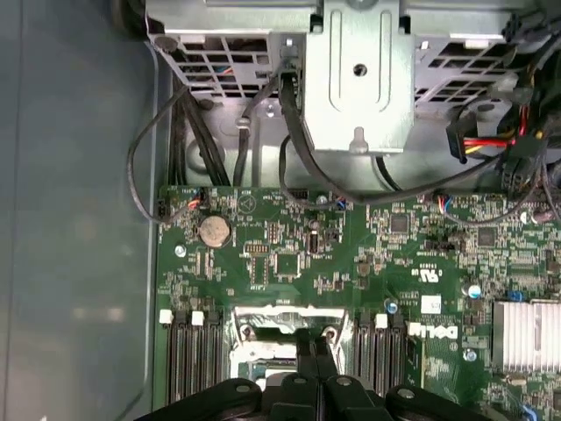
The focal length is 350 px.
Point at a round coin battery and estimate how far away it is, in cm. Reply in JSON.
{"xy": [214, 231], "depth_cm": 23.1}
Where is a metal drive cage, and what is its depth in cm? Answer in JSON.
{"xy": [359, 70], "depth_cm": 15.8}
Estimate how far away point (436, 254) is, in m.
0.234
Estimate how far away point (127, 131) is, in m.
0.196
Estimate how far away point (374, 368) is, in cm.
23.1
